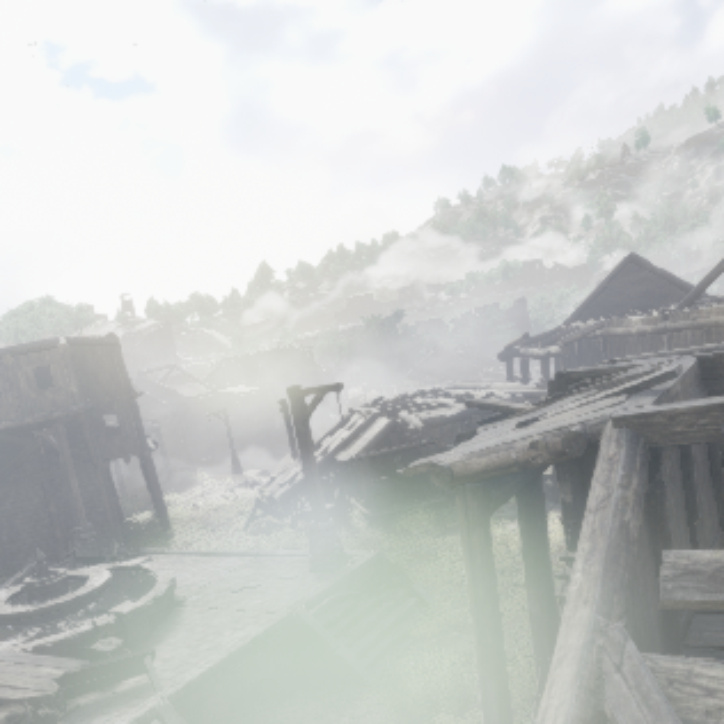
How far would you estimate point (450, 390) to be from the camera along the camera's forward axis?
37.6 meters

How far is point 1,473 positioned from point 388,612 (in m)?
20.6

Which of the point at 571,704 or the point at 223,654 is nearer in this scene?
the point at 571,704

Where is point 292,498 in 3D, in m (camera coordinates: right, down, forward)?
(-3.31, 6.37, 32.78)

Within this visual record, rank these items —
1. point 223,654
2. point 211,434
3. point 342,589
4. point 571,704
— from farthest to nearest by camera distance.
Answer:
point 211,434 → point 342,589 → point 223,654 → point 571,704

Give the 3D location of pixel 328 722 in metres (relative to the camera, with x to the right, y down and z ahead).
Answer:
(-0.68, 7.10, 13.67)

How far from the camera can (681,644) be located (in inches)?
349

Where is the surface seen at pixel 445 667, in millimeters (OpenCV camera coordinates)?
(1585, 6066, 14120)

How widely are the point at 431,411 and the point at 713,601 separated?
25503 millimetres

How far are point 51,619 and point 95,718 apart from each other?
4.66m

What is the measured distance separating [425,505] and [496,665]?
737 inches

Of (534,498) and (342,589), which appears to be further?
(342,589)

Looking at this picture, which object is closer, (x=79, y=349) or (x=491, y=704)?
(x=491, y=704)

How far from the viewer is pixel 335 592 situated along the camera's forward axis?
17.1 m

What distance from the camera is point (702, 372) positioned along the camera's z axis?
12684 millimetres

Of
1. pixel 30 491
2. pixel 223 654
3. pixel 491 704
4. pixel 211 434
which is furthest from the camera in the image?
pixel 211 434

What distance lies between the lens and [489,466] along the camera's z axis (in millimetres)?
9833

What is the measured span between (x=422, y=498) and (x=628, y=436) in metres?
23.0

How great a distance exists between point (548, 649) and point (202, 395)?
59370 millimetres

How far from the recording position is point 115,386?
107 ft

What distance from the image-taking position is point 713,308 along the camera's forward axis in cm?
3137

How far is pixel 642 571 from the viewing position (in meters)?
8.11

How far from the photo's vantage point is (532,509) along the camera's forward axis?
39.5ft
